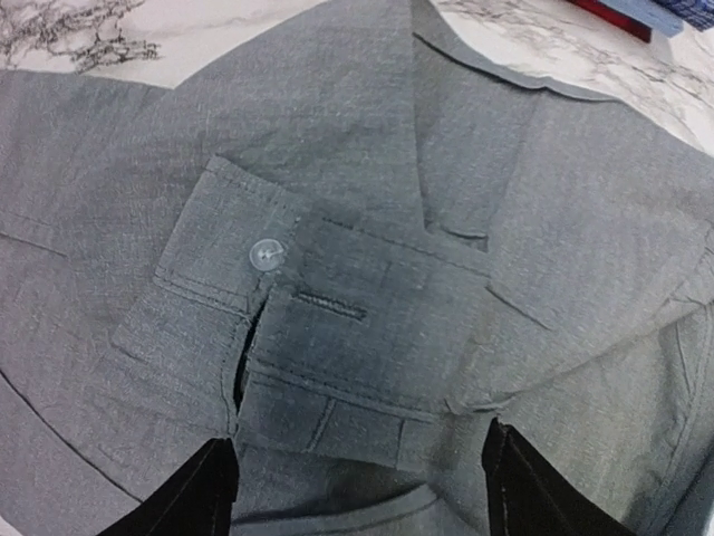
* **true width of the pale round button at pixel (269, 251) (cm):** 1.3
